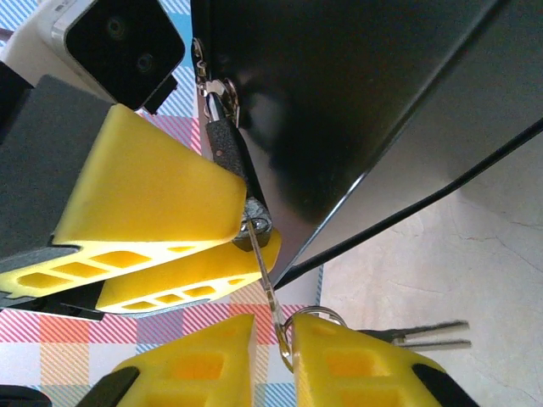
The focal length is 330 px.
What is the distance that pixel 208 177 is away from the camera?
0.263ft

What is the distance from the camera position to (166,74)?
15.5 cm

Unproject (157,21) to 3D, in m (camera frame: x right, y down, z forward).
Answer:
(-0.047, -0.078, 0.140)

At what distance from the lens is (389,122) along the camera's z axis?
2.54 inches

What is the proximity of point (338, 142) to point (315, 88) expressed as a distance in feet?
0.05

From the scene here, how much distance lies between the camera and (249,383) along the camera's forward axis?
6.5cm

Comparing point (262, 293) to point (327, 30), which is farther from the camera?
point (262, 293)

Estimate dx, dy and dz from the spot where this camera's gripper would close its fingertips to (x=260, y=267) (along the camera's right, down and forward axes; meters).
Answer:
(-0.004, -0.016, 0.007)

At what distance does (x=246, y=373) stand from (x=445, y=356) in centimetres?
26.4

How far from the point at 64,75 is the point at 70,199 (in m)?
0.09

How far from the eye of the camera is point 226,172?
3.28 inches

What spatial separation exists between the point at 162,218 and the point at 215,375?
0.04 m

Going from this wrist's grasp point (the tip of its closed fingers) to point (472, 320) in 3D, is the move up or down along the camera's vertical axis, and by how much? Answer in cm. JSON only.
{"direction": "down", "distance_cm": 4.9}

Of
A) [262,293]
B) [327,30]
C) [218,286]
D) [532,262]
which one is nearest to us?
[327,30]

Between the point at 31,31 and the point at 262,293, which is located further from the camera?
the point at 262,293

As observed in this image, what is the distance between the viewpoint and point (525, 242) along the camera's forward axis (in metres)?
0.20

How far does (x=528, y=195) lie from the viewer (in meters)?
0.20

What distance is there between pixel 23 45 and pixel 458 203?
11.10 inches

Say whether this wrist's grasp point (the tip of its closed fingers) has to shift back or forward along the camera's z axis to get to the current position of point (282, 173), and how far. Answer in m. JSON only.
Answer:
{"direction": "forward", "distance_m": 0.021}

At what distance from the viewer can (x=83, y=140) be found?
0.07m

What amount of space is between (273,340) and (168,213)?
66.2 cm

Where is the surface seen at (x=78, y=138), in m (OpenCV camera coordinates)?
(-0.043, -0.015, 0.075)

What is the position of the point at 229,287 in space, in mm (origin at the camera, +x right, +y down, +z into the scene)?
(-13, 28, 114)

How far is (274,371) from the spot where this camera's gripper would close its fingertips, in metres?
0.67

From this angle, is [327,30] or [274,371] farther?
[274,371]

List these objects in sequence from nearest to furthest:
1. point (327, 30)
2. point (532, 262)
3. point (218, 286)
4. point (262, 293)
1. point (327, 30)
2. point (218, 286)
3. point (532, 262)
4. point (262, 293)

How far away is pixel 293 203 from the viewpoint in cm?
11.7
